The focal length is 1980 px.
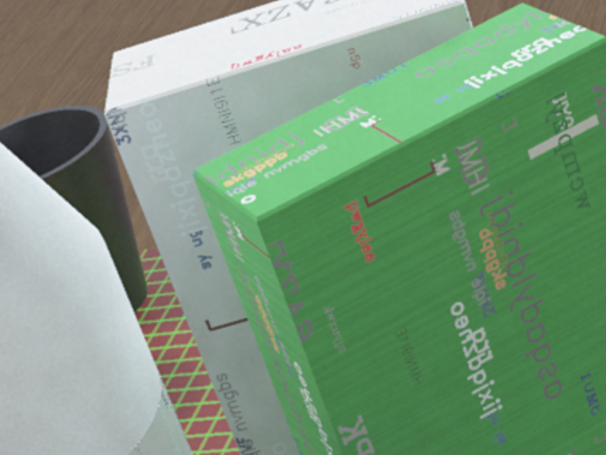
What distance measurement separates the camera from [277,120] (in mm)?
497

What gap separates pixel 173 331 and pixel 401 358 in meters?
0.327

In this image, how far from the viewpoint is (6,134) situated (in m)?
0.809

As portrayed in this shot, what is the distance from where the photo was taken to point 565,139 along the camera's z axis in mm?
459

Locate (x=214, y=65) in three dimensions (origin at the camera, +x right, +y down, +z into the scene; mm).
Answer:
(-22, -41, 498)

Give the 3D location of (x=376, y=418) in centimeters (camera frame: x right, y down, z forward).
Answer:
(1.7, 4.5, 46.1)

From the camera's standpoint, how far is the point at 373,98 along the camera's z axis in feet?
1.529

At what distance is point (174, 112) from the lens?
0.495 metres

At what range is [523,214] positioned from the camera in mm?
460

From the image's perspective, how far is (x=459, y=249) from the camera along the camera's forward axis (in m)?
0.456

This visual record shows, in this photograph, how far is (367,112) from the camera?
0.460 metres

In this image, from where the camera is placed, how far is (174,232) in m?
0.511

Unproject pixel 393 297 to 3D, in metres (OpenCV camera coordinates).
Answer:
(0.021, 0.016, 0.452)
